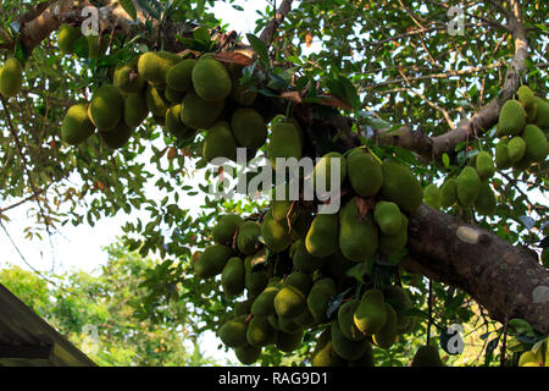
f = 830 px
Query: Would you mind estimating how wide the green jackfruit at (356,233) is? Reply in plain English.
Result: I'd say 0.21 metres.
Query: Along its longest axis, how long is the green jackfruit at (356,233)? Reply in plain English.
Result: Best guess, 0.34 metres.
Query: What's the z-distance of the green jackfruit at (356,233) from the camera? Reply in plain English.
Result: 4.62 metres.
